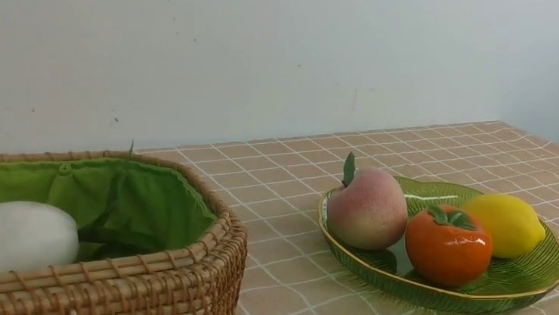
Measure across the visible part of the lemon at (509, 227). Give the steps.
True size ≈ 7.0 cm
Edge pixels: (487, 194), (526, 252)
Apparent size = √((526 - 487)² + (252 - 194)²) = 70 px
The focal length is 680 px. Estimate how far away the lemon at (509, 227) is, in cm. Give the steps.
Depth = focal length · true size / apparent size = 680 · 7.0 / 70 = 68.0 cm
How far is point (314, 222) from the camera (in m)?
0.720
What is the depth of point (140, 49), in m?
0.791
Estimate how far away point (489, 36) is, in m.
1.141
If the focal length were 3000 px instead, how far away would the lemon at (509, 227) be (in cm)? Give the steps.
Depth = focal length · true size / apparent size = 3000 · 7.0 / 70 = 300.0 cm
